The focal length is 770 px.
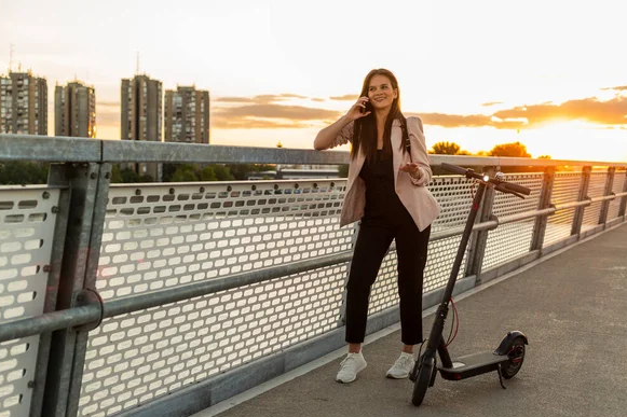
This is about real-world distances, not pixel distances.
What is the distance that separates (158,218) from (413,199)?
1.64 metres

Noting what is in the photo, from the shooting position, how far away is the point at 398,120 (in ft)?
14.9

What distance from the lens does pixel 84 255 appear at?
305cm

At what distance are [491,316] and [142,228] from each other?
409 cm

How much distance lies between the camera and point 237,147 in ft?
12.5

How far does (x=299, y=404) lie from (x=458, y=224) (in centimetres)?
356

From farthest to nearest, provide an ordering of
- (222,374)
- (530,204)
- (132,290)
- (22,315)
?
1. (530,204)
2. (222,374)
3. (132,290)
4. (22,315)

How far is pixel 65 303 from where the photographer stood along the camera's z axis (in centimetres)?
306

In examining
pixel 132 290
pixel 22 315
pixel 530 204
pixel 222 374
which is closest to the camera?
pixel 22 315

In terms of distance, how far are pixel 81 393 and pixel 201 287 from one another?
2.52ft

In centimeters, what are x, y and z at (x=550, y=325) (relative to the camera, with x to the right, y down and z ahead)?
(198, 98, 639)

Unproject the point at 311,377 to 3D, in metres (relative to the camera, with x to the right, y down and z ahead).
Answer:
(-0.01, 1.03, 4.66)

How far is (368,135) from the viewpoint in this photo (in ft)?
15.0

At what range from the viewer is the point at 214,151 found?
12.0 ft

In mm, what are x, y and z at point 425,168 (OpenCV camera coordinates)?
(658, -234, 4483)

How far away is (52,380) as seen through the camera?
3.12m

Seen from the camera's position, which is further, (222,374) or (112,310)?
(222,374)

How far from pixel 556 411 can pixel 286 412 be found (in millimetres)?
1497

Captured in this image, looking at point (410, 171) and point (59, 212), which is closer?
point (59, 212)

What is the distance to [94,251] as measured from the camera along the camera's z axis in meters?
3.09

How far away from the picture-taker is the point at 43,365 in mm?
3082

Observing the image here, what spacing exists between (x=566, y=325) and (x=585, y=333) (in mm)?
275

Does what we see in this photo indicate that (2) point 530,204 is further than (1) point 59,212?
Yes
